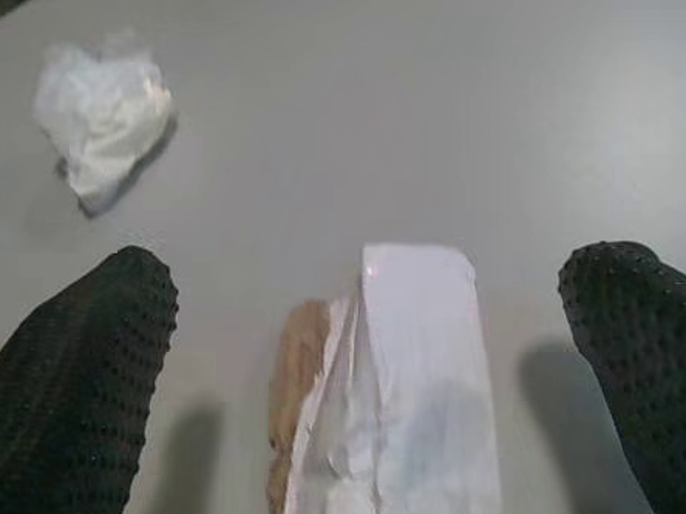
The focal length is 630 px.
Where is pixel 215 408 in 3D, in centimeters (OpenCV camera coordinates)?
(-3.0, 3.6, 14.8)

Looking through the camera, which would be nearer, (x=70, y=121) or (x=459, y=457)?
(x=459, y=457)

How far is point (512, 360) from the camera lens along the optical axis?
0.444 feet

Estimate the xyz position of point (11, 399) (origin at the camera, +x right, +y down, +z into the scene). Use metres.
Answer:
(-0.033, 0.014, 0.062)

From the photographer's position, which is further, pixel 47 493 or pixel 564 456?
pixel 564 456

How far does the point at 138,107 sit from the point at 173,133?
0.033 metres

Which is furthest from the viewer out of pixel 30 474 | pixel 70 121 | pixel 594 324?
pixel 70 121

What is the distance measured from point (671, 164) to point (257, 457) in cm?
12.3

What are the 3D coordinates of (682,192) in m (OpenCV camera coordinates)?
(0.082, -0.016, 0.152)

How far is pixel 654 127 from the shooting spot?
0.556ft

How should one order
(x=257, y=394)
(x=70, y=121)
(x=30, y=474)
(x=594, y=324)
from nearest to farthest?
(x=30, y=474), (x=594, y=324), (x=257, y=394), (x=70, y=121)

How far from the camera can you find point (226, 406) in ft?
0.485

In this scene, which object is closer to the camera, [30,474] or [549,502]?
[30,474]

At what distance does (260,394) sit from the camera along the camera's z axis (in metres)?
0.148

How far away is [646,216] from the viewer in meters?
0.151

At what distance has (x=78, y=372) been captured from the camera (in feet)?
0.219

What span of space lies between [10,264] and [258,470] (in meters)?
0.141

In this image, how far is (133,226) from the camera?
0.722ft

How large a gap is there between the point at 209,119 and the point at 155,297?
17.5 cm

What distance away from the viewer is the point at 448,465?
10.2 cm

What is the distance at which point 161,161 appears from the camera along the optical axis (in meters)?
0.245
